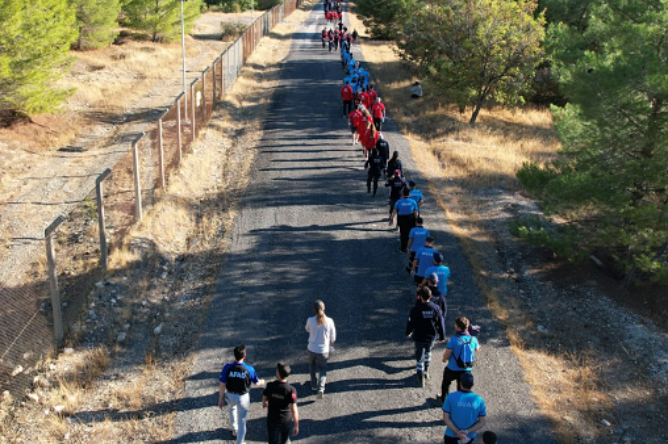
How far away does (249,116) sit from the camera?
26.3 metres

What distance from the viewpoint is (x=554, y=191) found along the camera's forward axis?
1258 centimetres

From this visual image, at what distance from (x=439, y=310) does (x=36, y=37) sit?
1912 cm

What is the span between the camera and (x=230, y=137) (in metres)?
23.0

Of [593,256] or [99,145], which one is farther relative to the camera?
[99,145]

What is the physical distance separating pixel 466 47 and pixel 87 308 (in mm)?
19477

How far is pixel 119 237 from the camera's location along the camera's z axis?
502 inches

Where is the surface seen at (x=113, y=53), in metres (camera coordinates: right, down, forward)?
(-13.97, -10.73, 37.65)

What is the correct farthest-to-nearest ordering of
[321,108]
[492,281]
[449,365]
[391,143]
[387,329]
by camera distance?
1. [321,108]
2. [391,143]
3. [492,281]
4. [387,329]
5. [449,365]

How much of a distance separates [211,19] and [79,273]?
5547 centimetres

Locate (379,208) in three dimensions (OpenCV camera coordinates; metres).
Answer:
(1.12, -0.34, 15.37)

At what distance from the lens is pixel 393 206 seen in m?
13.8

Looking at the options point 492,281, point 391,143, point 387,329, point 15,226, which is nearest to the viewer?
point 387,329

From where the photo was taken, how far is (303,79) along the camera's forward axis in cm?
3398

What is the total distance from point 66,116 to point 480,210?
18.3 metres

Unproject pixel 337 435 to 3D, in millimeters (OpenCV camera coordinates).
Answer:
(35, 2655, 7539)

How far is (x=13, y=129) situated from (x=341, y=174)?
524 inches

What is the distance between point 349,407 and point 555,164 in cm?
806

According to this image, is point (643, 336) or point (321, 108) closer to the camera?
point (643, 336)

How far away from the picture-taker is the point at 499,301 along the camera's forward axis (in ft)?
37.8

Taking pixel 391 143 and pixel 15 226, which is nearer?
pixel 15 226

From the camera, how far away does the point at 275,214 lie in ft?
48.7

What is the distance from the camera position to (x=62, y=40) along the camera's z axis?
73.2ft
